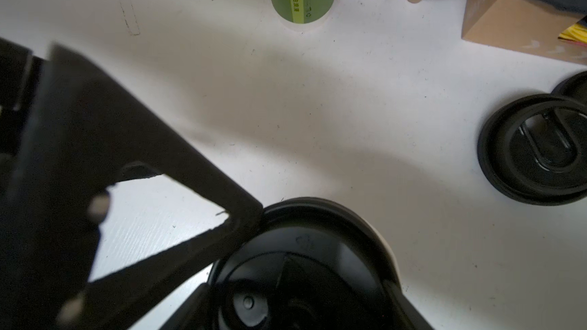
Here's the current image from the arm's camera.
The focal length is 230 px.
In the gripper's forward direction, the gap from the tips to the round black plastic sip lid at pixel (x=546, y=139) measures 11.0 centimeters.
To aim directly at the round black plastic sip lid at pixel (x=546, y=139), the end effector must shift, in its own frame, up.
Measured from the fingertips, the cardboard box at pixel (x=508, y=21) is 26.9 centimeters away.
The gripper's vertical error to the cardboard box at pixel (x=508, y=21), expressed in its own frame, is 10.4 centimeters up.
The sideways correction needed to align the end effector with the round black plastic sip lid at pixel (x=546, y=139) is 20.5 centimeters to the right.
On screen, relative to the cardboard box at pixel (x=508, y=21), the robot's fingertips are lower.
